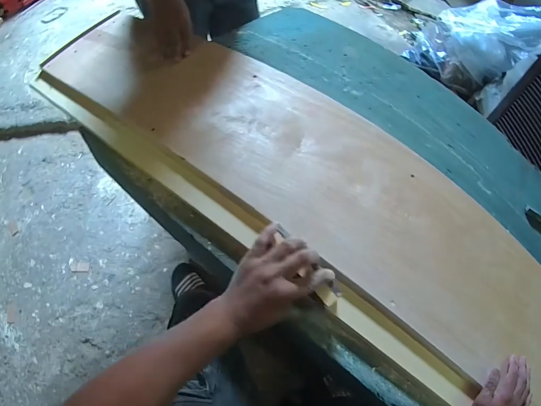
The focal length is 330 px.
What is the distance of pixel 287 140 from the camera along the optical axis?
1.939 feet

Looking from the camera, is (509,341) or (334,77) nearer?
(509,341)

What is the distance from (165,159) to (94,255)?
0.83 metres

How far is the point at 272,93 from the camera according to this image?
0.65 m

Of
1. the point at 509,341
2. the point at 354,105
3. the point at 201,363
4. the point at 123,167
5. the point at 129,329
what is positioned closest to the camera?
the point at 201,363

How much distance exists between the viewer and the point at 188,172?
555 millimetres

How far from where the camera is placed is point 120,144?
600 mm

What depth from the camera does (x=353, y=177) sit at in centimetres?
56.0

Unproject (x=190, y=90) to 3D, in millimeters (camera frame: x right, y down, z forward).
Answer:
(-158, -235, 633)

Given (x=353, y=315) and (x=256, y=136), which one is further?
(x=256, y=136)

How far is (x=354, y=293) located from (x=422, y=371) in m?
0.17

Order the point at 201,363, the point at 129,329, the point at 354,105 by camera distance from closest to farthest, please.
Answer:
the point at 201,363 → the point at 354,105 → the point at 129,329

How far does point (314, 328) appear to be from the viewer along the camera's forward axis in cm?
48.5

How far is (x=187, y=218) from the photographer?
545mm

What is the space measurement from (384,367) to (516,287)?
320 mm

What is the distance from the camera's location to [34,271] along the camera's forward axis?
3.641 ft

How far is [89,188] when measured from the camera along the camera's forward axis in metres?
1.32

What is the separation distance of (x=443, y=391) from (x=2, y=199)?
1856mm

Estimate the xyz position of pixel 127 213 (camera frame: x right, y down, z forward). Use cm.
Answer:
(-57.3, 2.7, 124.7)

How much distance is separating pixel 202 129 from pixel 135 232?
799 mm

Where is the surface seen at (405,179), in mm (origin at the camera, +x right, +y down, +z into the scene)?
(246, -49, 571)

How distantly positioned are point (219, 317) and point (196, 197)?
0.21 m

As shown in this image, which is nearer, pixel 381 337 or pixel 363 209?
pixel 381 337
